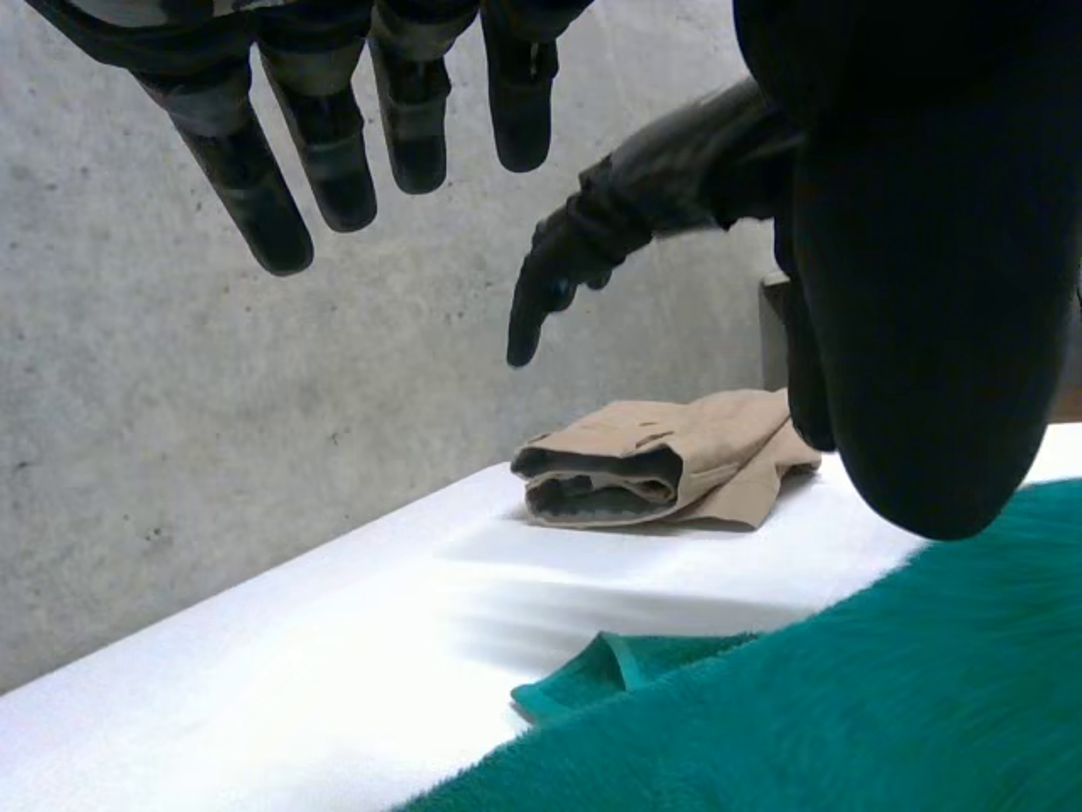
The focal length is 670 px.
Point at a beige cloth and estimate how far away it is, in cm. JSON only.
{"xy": [712, 457], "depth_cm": 46.6}
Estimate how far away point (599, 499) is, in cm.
54.2
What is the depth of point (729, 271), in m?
1.506
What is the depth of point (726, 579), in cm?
38.7
